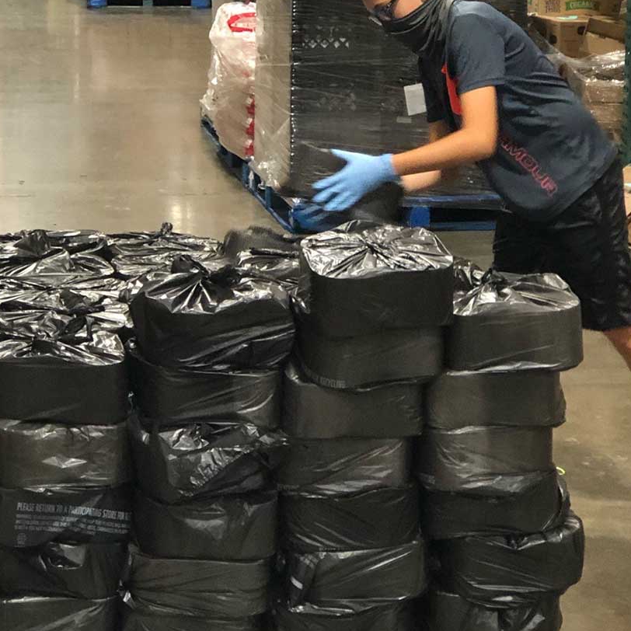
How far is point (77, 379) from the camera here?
279 cm

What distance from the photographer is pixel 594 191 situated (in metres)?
3.71

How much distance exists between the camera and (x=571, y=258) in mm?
3764

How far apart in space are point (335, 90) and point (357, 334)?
4.23 meters

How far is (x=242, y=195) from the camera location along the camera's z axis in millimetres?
8128

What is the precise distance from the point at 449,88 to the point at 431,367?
1032 millimetres

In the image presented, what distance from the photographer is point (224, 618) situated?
2929 millimetres

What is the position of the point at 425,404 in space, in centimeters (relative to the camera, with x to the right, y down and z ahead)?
(24, 20, 295)

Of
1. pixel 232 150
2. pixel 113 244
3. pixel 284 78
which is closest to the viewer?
pixel 113 244

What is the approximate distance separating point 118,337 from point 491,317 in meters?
0.81

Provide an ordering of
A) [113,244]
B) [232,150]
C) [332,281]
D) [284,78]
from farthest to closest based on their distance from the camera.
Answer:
[232,150], [284,78], [113,244], [332,281]

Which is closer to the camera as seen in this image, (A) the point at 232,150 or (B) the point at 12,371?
(B) the point at 12,371

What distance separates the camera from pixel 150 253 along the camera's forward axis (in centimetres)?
363

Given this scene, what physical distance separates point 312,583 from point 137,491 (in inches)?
17.0

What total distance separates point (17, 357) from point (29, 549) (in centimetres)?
42

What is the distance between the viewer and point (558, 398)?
118 inches

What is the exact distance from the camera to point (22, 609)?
9.49 ft

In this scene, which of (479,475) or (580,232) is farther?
(580,232)

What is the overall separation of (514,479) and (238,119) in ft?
18.4

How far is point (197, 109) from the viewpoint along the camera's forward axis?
10794 mm

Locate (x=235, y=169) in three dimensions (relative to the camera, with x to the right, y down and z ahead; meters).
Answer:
(-0.53, -0.95, 8.75)

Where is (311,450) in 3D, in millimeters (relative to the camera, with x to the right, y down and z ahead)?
(-9, 291, 2893)

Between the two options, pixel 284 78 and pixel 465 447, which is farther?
pixel 284 78
